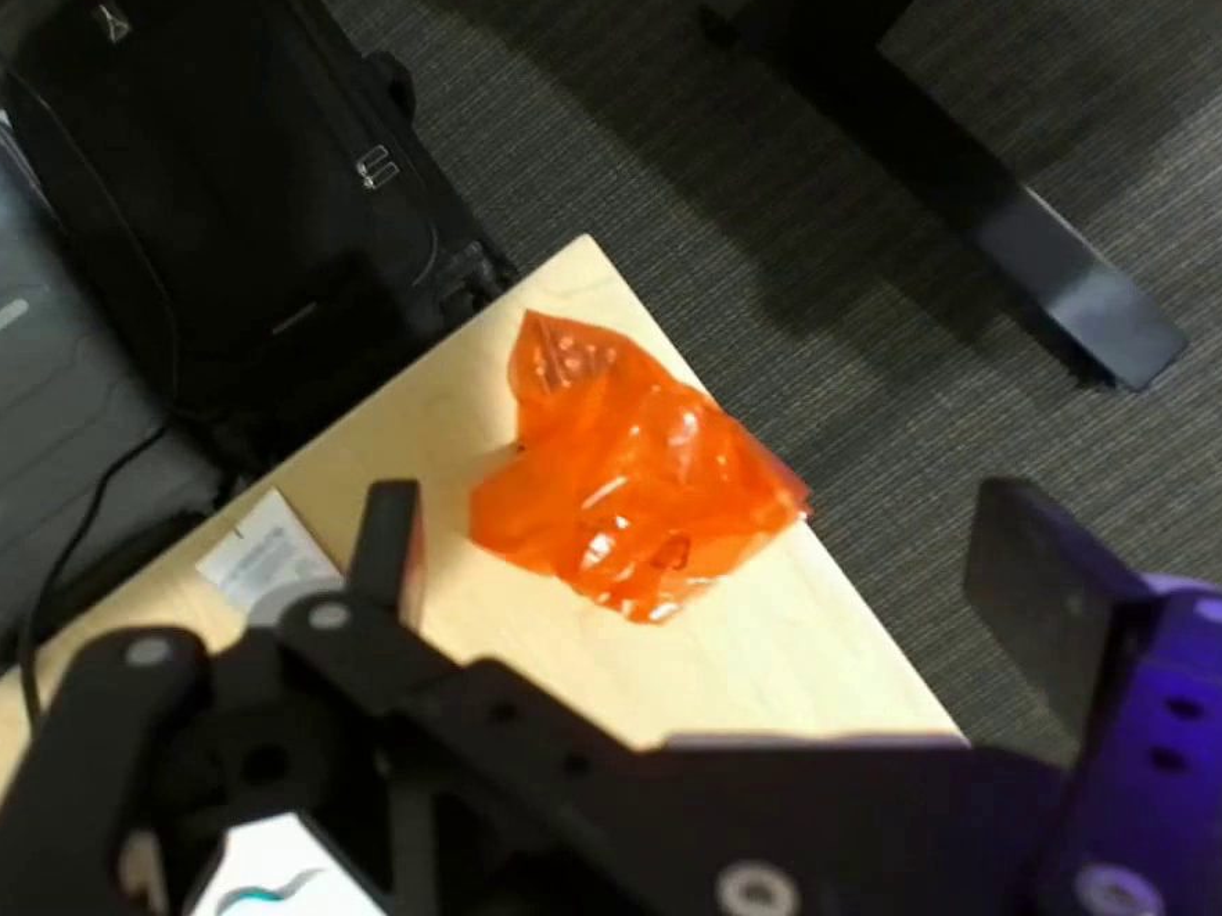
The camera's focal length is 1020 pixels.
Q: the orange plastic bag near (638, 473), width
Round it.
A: 12 cm
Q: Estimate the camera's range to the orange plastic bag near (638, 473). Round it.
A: 42 cm
